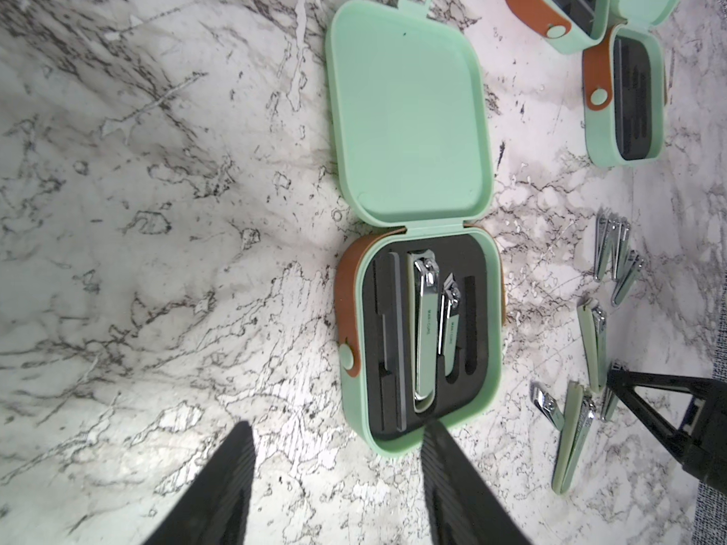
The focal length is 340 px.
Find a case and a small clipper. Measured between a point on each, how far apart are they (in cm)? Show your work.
Case: at (404, 71), depth ≈ 18.8 cm
Small clipper: at (452, 295), depth ≈ 19.6 cm
Offset in the image plane ≈ 12.0 cm
Depth offset = 19.6 − 18.8 = 0.8 cm
Straight-line distance = √(offset in the image plane² + depth offset²) = √(12.0² + 0.8²) = 12.0 cm
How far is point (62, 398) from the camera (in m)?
0.119
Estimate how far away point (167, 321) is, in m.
0.135
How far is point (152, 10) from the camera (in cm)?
12.9
